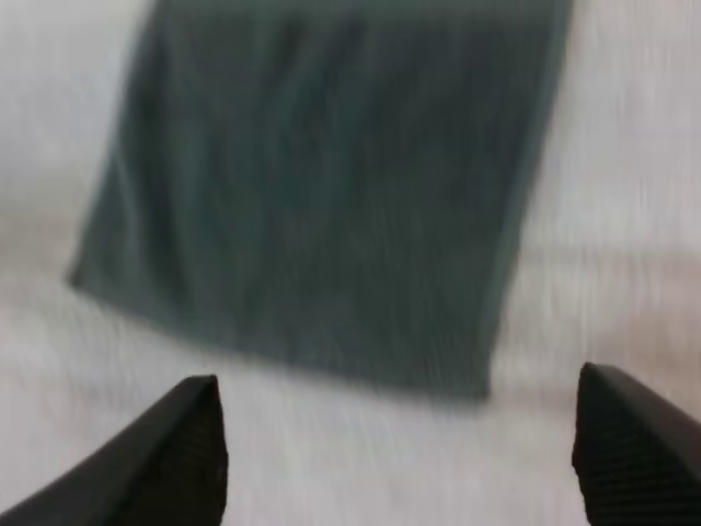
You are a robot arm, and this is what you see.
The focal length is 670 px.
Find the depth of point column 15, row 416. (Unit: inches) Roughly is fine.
18 inches.

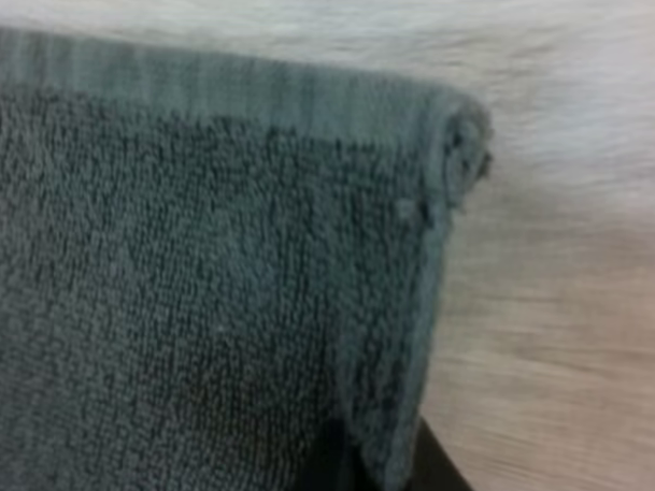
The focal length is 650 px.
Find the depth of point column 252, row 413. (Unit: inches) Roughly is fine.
6 inches.

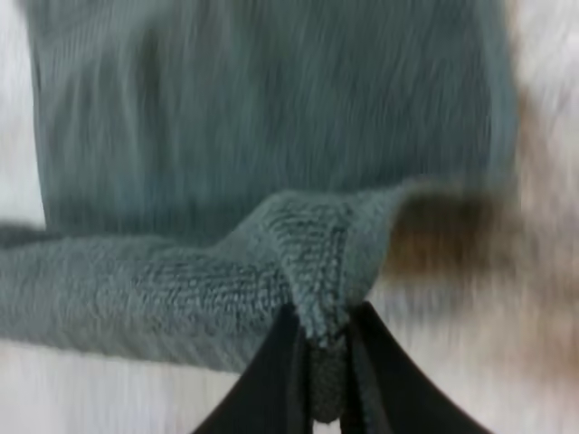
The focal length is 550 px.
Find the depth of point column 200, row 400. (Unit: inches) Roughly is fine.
10 inches.

